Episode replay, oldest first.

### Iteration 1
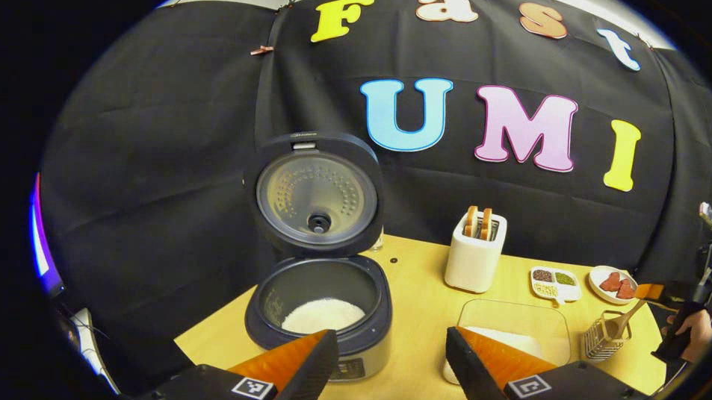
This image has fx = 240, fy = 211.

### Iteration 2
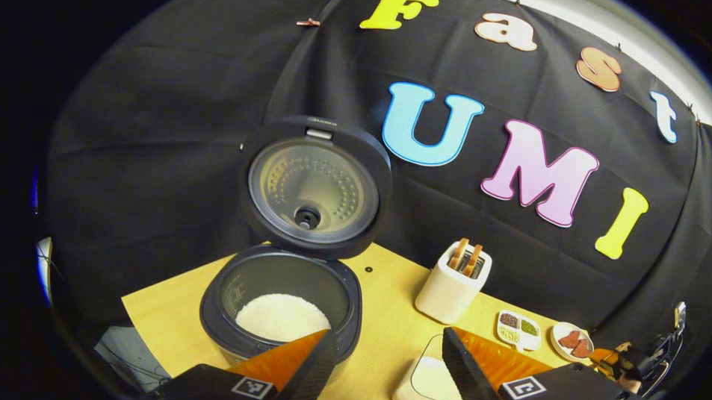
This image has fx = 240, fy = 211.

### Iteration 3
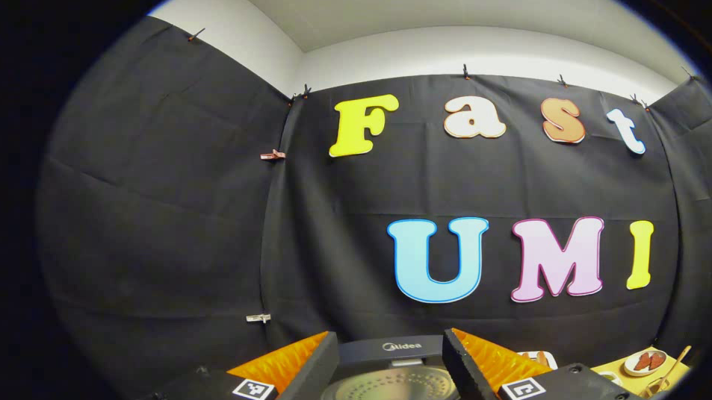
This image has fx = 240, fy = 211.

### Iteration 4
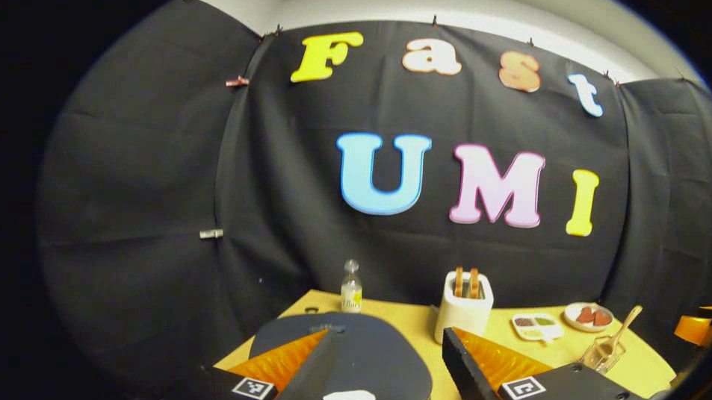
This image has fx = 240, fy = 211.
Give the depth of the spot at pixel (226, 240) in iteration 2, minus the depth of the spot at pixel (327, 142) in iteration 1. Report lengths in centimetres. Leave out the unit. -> 66.7
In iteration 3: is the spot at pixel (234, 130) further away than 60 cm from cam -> Yes.
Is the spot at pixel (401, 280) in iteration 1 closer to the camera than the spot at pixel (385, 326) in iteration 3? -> Yes.
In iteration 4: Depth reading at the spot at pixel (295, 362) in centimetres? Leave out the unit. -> 9.2
